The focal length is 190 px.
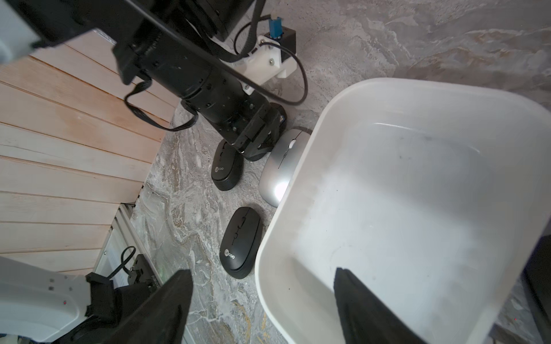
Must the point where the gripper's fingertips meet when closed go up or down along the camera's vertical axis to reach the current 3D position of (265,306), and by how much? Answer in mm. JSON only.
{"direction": "down", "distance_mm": 78}

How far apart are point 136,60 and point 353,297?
7.92 inches

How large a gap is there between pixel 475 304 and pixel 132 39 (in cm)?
32.5

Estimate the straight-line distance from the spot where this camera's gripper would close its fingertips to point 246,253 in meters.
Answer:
0.183

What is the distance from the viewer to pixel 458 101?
0.505ft

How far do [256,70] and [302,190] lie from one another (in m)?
0.138

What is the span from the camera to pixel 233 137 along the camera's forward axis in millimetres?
222

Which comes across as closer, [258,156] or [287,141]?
[287,141]

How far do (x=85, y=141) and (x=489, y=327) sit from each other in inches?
27.07

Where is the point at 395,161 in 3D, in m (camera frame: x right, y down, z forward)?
(0.146, -0.009, 0.214)

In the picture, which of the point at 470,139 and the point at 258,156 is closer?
the point at 470,139

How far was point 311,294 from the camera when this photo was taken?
0.761ft

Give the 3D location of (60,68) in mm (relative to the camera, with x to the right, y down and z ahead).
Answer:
(-419, -196, 396)

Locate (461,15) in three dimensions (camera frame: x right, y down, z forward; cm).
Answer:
(21.7, -15.8, 21.2)

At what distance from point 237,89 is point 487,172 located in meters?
0.246

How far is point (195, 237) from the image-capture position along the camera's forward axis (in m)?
0.374

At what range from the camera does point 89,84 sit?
1.421 feet

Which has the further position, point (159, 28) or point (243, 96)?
point (243, 96)

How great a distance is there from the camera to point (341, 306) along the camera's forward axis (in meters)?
0.090

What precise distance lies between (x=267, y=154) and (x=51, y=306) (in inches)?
12.94

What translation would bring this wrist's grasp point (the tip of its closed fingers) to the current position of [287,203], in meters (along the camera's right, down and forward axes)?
(0.024, -0.017, 0.113)

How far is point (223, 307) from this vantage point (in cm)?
30.2

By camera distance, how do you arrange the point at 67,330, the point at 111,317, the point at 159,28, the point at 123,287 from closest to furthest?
the point at 159,28
the point at 67,330
the point at 111,317
the point at 123,287

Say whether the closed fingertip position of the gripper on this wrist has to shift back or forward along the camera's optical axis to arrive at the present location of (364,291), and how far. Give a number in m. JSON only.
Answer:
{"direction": "back", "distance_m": 0.022}

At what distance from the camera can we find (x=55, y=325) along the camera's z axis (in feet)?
0.796

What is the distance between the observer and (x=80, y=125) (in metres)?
0.448

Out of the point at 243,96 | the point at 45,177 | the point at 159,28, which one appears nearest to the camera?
the point at 159,28
